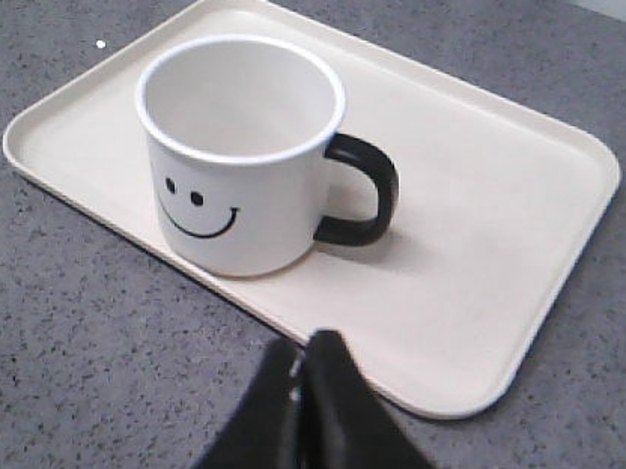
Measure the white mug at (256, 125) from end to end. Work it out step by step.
Real size ≈ 11.3 cm
Edge pixels: (231, 35), (295, 259)
Apparent size = √((295 − 231)² + (259 − 35)²) = 233 px
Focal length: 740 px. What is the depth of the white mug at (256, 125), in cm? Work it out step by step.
Distance from the camera = focal length × real size ÷ apparent size = 740 × 11.3 ÷ 233 = 35.9 cm
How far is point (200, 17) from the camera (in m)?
0.524
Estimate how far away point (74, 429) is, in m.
0.312
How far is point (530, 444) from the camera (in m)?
0.317
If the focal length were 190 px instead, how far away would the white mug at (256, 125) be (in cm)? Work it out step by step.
Distance from the camera = focal length × real size ÷ apparent size = 190 × 11.3 ÷ 233 = 9.2 cm
